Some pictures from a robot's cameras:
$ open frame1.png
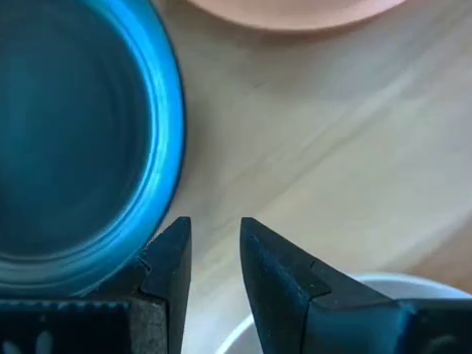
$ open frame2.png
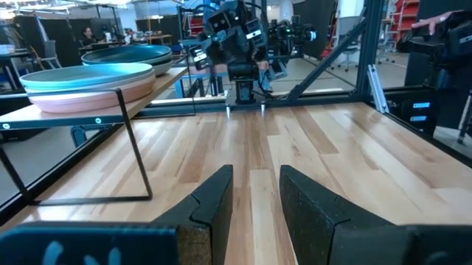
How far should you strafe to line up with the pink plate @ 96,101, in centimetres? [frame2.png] 19.2 cm to the left
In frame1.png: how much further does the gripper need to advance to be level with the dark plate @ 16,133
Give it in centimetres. 8.5 cm
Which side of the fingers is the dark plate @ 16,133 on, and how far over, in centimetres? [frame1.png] 10.9 cm to the left
